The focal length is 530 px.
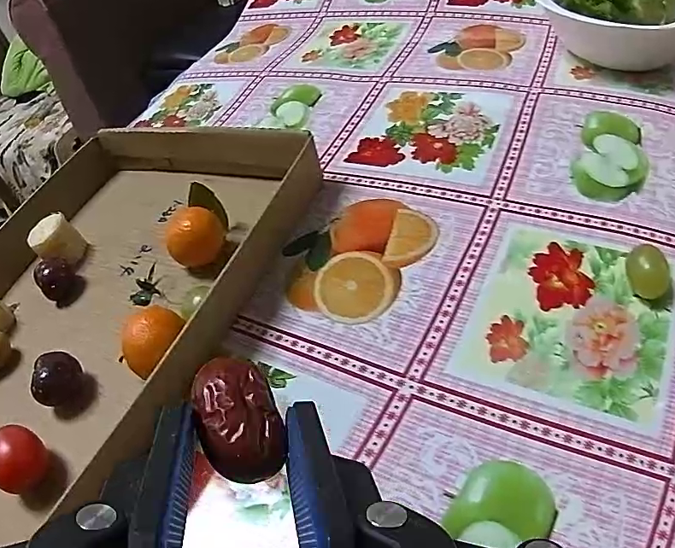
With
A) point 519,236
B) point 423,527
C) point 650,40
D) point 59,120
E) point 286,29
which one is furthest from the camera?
point 59,120

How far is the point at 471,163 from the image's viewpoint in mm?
310

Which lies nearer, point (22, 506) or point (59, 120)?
point (22, 506)

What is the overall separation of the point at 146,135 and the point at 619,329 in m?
0.335

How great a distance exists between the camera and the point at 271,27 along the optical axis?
535 mm

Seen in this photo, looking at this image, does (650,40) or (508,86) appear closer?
(650,40)

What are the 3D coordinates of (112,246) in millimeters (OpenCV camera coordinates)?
(-151, -19, 331)

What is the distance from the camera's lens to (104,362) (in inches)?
10.18

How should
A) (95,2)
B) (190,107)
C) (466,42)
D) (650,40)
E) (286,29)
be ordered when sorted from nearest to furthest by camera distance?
(650,40), (466,42), (190,107), (286,29), (95,2)

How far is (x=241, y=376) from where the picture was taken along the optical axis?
0.121m

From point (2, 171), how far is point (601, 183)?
6.959ft

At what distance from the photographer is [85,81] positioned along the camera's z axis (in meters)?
1.242

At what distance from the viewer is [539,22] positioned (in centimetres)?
41.0

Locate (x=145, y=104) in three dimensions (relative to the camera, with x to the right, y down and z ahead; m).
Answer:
(-0.554, -0.510, 1.431)

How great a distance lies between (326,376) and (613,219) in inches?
6.72

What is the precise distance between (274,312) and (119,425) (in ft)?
0.334

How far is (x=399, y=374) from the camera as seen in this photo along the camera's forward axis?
226 millimetres

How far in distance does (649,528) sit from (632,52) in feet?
0.998

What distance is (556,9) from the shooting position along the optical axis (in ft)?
1.037

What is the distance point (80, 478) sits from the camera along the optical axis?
173 mm

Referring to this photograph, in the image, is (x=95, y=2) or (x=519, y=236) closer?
(x=519, y=236)

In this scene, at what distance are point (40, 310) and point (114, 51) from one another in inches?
49.38

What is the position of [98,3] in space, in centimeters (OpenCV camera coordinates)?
(-61.6, -74.9, 118.8)
